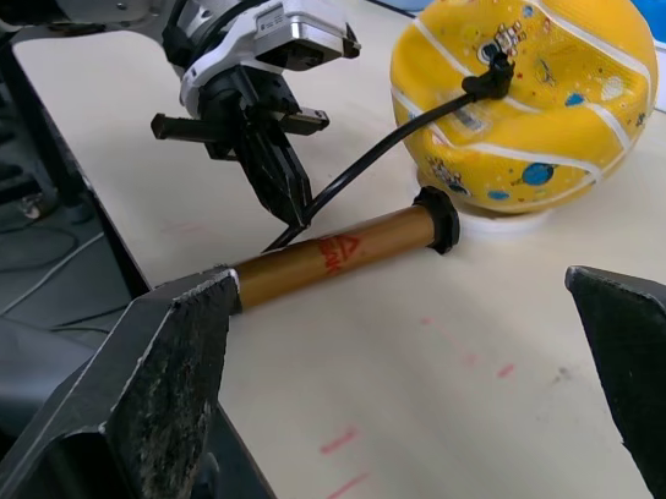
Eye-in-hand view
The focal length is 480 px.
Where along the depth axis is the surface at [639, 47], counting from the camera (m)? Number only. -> 0.264
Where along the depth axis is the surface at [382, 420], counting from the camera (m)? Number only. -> 0.235
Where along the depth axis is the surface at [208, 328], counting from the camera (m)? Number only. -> 0.086
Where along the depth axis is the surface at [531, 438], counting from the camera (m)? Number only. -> 0.221
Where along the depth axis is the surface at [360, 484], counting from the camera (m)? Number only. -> 0.212
